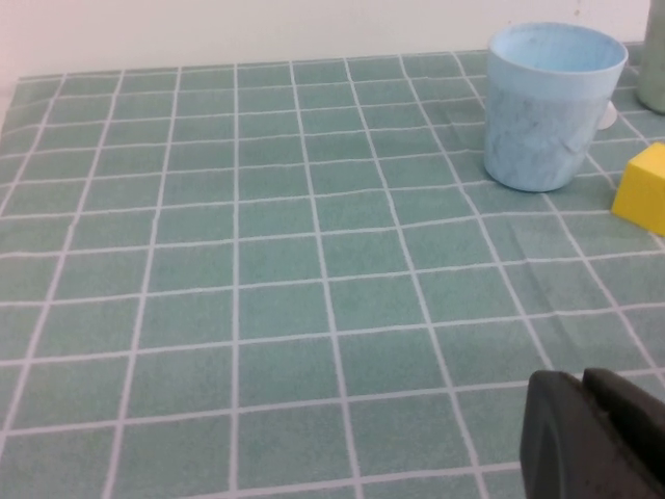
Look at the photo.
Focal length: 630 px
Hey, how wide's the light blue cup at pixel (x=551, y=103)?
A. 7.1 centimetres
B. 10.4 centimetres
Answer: A
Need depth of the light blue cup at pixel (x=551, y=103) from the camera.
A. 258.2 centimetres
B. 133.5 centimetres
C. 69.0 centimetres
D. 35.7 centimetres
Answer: D
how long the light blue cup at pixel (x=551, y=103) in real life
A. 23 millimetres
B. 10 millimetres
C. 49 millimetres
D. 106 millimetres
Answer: D
